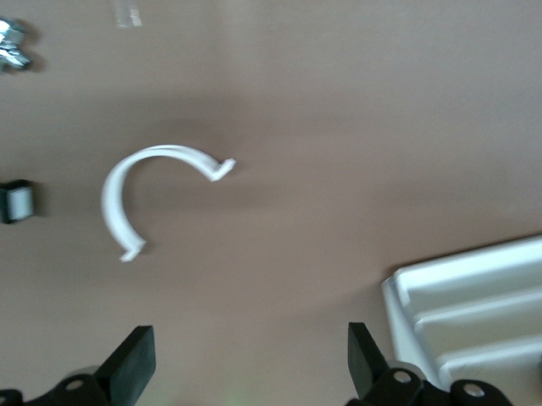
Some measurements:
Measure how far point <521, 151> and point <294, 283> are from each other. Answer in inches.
13.5 inches
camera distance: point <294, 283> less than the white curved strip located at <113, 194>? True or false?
False
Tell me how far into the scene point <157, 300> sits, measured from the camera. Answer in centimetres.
49.5 centimetres
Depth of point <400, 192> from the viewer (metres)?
0.428 metres
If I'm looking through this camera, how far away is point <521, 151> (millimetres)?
407 millimetres
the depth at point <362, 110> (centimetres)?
38.6 centimetres
